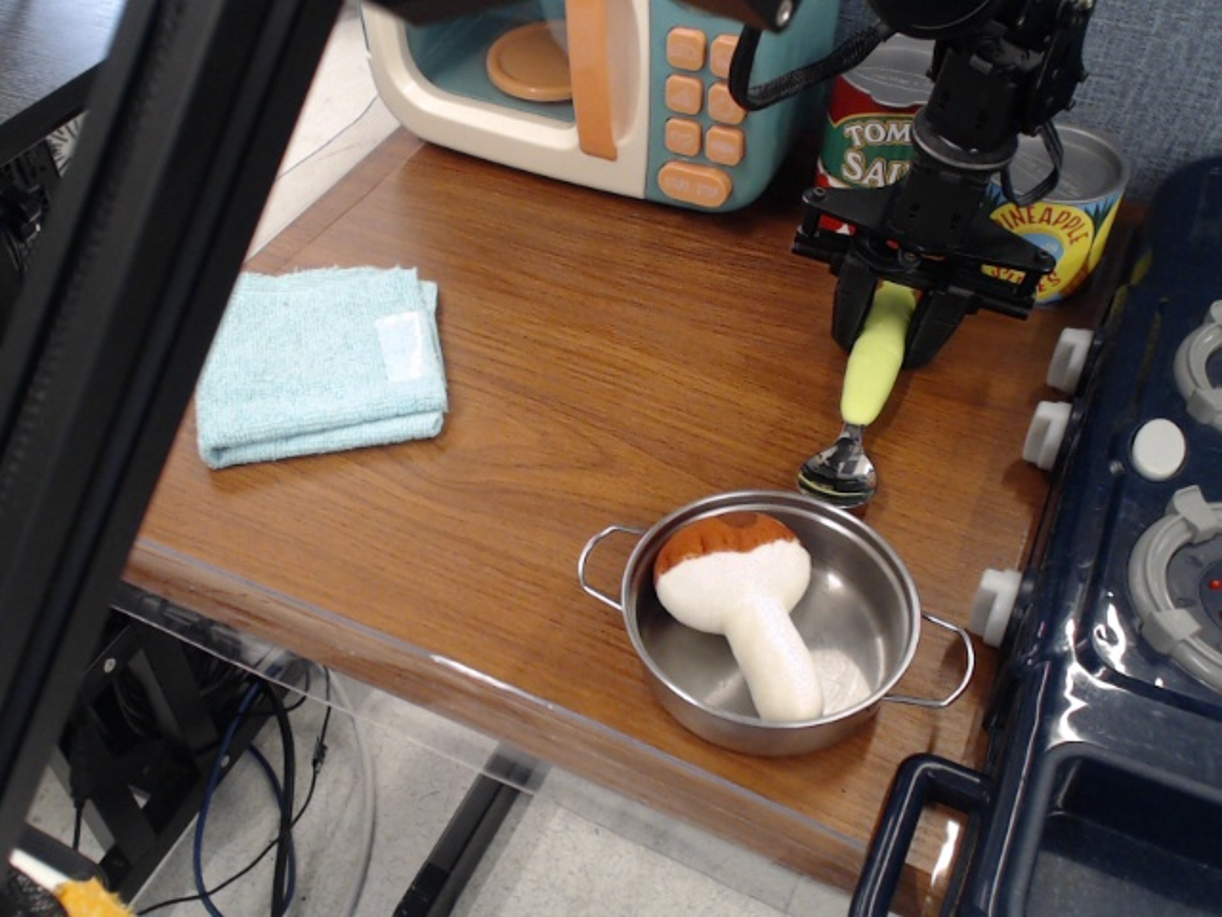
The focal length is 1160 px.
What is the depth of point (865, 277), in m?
0.484
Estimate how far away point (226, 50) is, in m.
0.160
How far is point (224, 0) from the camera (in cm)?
15.6
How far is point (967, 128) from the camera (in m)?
0.426
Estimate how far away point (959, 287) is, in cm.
47.5
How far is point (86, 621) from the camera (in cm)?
18.8
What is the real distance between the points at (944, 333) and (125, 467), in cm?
38.5
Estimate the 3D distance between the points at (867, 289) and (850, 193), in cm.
4.0
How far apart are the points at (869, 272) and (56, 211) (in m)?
0.366
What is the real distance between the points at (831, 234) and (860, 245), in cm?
1.5
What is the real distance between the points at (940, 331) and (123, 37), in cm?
38.8
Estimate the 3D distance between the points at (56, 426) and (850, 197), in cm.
37.5
